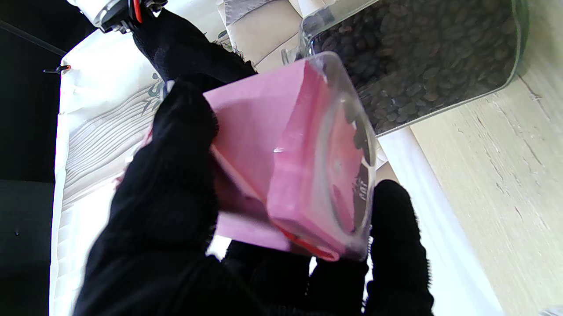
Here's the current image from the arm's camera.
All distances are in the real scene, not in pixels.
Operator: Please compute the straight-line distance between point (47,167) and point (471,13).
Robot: about 283 cm
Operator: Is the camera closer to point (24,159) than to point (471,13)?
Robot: nope
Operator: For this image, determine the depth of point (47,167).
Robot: about 206 cm
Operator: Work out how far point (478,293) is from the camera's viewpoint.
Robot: about 38 cm
